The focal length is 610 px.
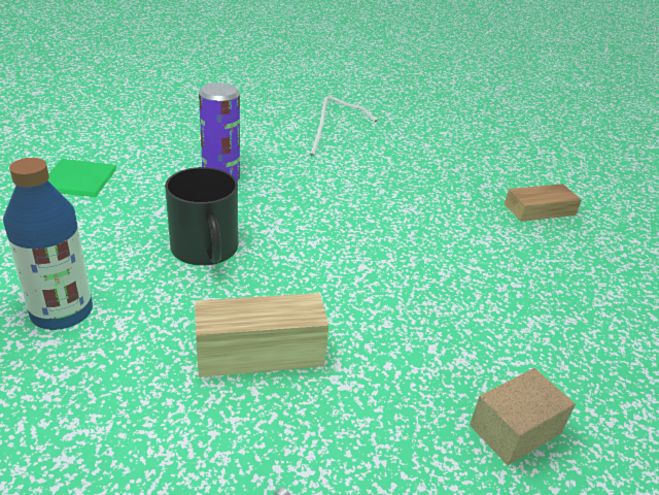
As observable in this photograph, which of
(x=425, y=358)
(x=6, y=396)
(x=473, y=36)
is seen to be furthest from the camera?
(x=473, y=36)

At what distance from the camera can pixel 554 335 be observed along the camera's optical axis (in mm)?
666

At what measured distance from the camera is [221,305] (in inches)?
22.79

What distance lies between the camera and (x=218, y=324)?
0.558 meters

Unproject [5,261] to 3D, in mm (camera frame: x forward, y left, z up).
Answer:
(689, 365, -16)

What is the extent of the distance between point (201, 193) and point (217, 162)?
9.9cm

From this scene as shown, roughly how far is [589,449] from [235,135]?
0.559m

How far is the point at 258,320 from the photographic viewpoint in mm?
567

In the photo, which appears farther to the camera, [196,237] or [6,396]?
[196,237]

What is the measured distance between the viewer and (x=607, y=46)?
157.2 cm

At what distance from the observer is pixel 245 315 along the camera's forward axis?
1.874 ft

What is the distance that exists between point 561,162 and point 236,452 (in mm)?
746

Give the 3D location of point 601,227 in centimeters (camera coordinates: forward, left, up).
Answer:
(85.6, -38.1, 2.8)

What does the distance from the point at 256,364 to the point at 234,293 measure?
119mm

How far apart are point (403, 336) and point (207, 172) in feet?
0.987

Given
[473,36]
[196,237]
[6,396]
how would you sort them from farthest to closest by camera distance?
1. [473,36]
2. [196,237]
3. [6,396]

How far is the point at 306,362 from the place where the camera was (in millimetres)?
593

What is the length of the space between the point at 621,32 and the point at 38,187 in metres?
1.666

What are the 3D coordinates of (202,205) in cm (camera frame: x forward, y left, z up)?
(66.5, 13.8, 4.5)

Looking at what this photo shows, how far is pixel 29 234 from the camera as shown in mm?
543

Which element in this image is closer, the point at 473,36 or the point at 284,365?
the point at 284,365

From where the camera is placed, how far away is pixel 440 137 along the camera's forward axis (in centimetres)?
104.8
